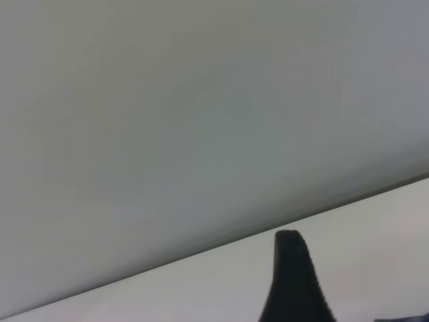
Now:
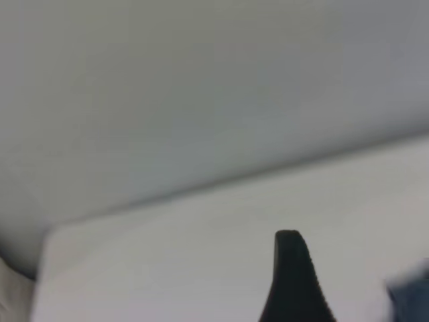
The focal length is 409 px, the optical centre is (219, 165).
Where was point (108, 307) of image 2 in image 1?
out of view
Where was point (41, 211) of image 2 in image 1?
out of view
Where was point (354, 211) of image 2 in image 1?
hidden
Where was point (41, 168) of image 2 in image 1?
out of view
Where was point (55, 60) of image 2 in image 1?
out of view
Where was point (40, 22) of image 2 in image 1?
out of view
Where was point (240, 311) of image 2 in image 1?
out of view
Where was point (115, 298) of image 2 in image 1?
out of view
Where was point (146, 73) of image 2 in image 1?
out of view
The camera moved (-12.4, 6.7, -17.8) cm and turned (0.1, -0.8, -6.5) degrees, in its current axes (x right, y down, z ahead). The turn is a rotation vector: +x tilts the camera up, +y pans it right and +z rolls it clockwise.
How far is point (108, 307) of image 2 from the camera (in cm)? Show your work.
Same point in image 1: out of view, so can't triangulate
Depth by eye ≈ 55.5 cm
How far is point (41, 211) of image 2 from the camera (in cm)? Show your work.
Same point in image 1: out of view, so can't triangulate
Depth by eye ≈ 65.5 cm
